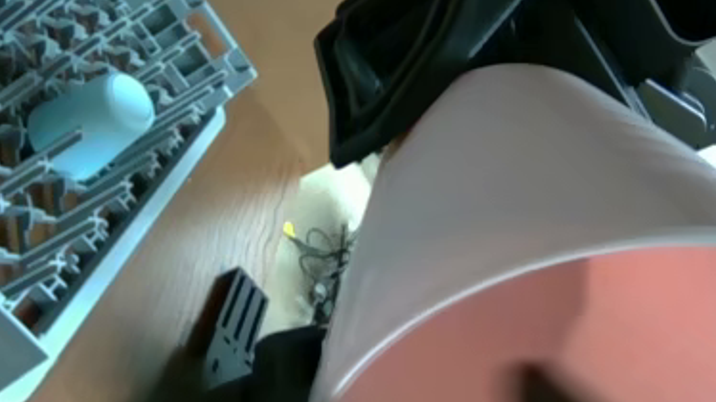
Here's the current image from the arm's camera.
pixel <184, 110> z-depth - 66.4 centimeters
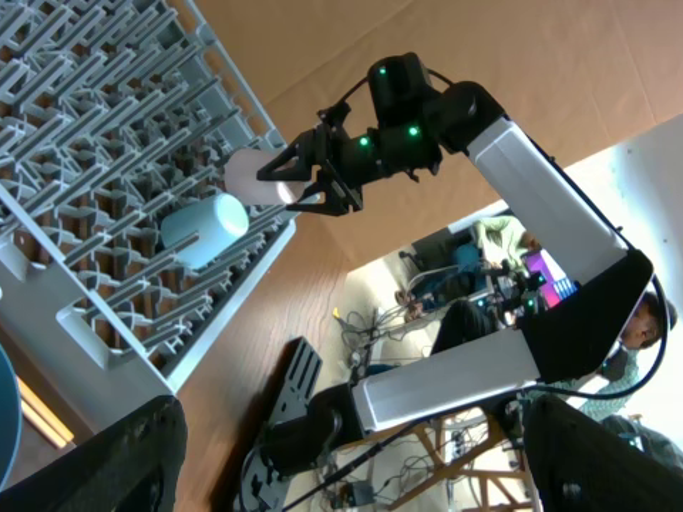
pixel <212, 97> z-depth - 74.9 centimeters
